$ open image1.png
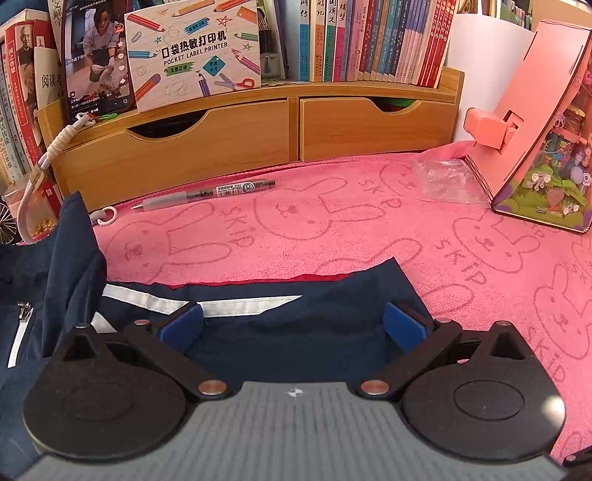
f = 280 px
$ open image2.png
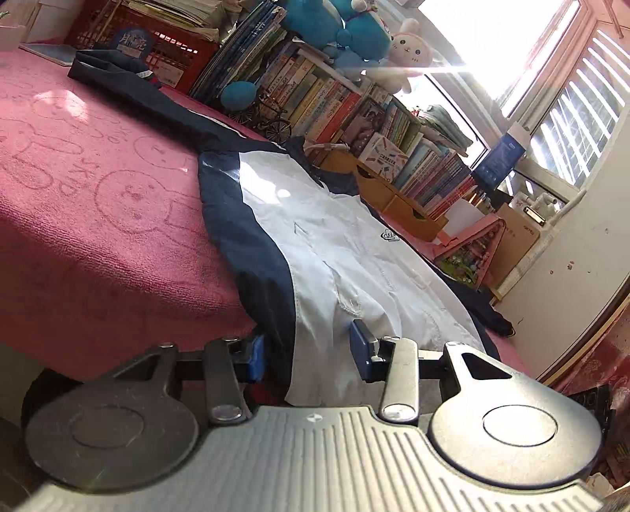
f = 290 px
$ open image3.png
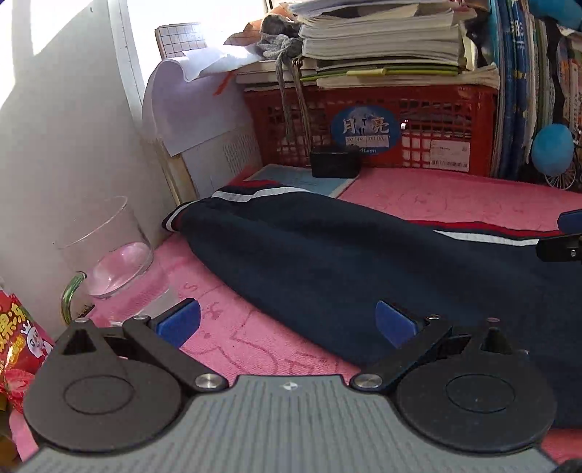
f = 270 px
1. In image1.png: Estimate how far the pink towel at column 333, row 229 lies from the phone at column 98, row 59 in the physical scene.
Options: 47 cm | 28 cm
28 cm
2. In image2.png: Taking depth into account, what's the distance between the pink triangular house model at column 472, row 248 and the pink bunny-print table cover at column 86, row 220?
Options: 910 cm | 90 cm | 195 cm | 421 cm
90 cm
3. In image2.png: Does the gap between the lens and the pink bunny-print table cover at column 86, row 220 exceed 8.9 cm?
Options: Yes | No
Yes
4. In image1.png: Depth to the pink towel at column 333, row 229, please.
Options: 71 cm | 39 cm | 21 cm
21 cm
